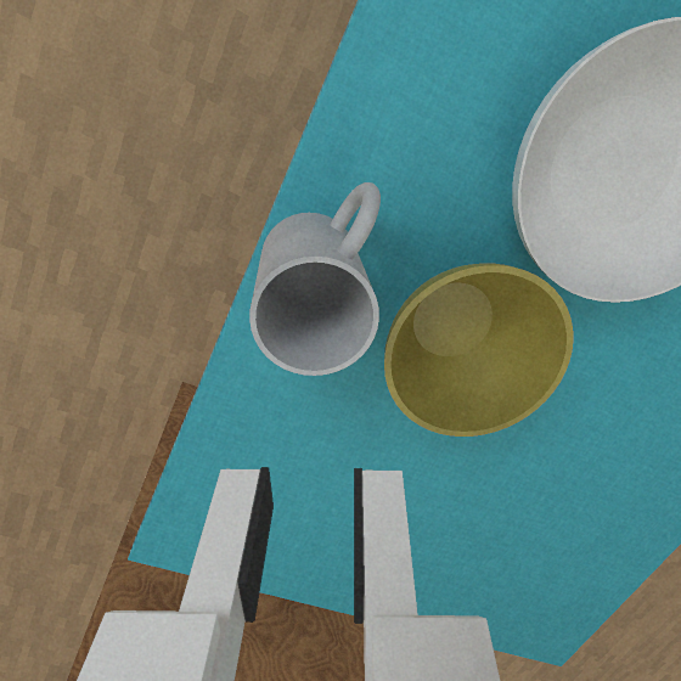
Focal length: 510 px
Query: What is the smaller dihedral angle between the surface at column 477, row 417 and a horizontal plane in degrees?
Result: 74 degrees
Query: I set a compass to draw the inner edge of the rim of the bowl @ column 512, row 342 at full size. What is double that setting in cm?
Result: 11.5 cm
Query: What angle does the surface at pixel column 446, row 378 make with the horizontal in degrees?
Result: 60 degrees
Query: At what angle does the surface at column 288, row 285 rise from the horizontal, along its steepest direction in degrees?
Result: 0 degrees
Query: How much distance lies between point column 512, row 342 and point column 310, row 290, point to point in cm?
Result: 15.2 cm
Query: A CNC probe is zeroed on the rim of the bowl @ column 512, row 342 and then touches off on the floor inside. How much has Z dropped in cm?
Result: 6.0 cm
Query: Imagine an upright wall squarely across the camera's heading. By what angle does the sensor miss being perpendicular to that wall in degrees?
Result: 26 degrees
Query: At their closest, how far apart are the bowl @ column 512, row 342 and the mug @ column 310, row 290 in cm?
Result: 2.1 cm
